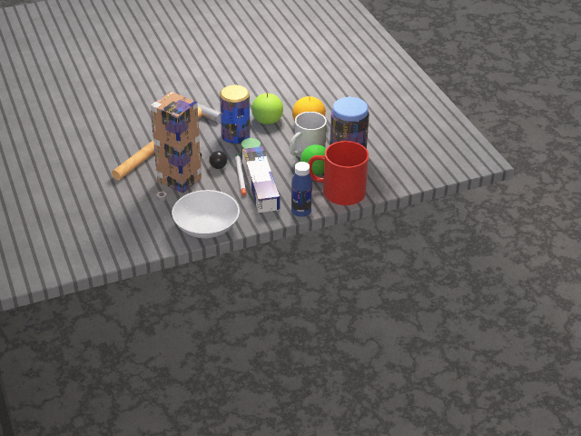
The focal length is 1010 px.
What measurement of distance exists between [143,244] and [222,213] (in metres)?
0.179

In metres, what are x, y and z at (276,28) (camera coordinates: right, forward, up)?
(-0.037, 2.703, 0.504)

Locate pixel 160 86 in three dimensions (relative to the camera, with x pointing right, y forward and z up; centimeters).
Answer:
(-31.9, 248.4, 32.1)

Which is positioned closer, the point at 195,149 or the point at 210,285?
the point at 195,149

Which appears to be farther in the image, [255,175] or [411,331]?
[411,331]

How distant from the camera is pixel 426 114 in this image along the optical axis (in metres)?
2.407

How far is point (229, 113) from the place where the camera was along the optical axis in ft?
7.386

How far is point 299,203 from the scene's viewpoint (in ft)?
6.880

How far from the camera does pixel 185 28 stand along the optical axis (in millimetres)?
2697

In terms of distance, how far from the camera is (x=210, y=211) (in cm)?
211.8

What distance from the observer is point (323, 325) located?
3.007m

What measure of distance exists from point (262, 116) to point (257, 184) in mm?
251

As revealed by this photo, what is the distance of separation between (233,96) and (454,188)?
52.4 centimetres

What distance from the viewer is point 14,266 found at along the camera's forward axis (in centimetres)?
199.4

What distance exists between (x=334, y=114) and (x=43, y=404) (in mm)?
1216

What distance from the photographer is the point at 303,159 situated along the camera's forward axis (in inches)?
86.33

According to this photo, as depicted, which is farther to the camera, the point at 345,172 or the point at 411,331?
the point at 411,331
